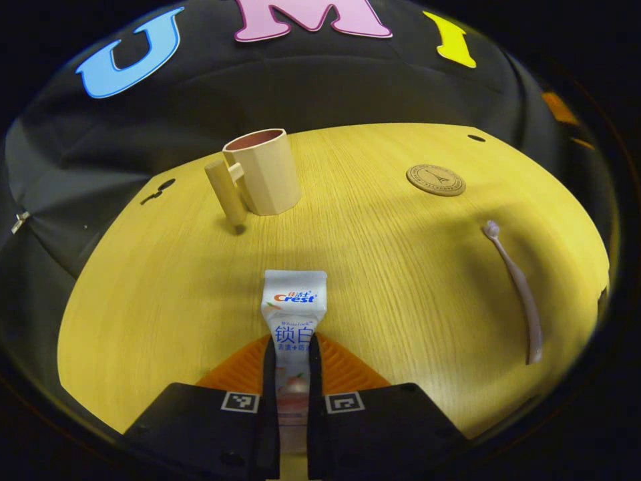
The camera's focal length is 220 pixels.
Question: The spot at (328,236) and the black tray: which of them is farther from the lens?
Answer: No black tray visible.

Question: Point to a beige cup, then give the depth in centimeters.
Answer: (263,170), 21.4 centimetres

Question: What is the depth value of the white toothpaste tube? In centimeters, please.
Answer: Roughly 14.2 centimetres.

Question: Give the 3D distance separating the round brown coaster located at (435,180) and the spot at (143,172). In centimeters, please.
Answer: Roughly 73.6 centimetres.

